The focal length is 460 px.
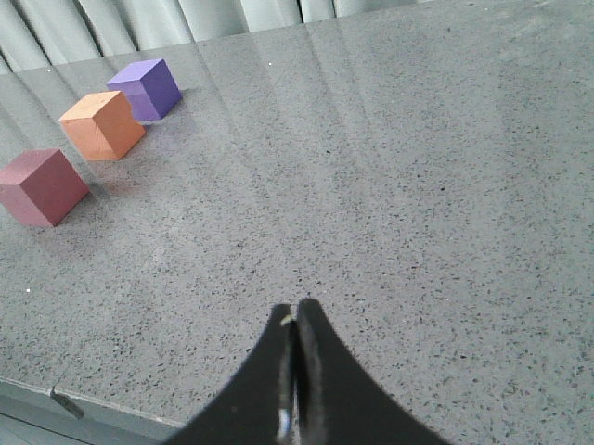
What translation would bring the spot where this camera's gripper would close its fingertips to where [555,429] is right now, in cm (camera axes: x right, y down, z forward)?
(11.9, 7.0, 9.9)

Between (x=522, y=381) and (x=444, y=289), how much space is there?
0.070 metres

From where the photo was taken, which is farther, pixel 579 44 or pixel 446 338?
pixel 579 44

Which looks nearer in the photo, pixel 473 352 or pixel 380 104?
pixel 473 352

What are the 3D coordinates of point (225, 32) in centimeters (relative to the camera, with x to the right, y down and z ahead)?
(-12.3, -32.0, 82.1)

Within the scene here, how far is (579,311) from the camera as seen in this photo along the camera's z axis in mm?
255

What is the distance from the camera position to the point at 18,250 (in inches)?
18.48

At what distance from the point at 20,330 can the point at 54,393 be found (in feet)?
0.283

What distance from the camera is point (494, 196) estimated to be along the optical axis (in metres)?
0.338

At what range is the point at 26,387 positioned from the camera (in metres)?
0.328

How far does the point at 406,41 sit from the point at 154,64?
32.7cm

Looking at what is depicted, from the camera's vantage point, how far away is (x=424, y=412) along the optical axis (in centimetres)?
23.8

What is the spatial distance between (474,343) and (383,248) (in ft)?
0.306

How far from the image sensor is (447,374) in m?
0.249

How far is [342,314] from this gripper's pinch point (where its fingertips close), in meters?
0.186

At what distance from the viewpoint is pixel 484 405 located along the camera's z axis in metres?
0.232

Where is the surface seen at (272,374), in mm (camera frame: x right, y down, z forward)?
(-4, 28, 80)

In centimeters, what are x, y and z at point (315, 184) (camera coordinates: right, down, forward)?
(1.9, -2.5, 41.2)

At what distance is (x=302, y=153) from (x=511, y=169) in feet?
0.627

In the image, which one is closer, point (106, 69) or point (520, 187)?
point (520, 187)

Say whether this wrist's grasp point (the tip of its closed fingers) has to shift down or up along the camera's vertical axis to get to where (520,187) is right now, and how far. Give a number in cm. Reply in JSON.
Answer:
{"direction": "up", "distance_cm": 5.0}

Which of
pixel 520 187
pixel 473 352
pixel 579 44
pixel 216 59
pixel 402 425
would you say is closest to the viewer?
pixel 402 425

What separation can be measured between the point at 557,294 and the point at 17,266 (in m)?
0.459

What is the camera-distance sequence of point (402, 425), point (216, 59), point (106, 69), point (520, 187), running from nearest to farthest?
point (402, 425), point (520, 187), point (216, 59), point (106, 69)

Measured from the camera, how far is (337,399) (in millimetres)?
72

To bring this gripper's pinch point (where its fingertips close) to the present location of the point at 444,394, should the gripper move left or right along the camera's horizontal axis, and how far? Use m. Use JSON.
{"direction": "right", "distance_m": 0.076}

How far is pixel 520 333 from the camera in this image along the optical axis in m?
0.255
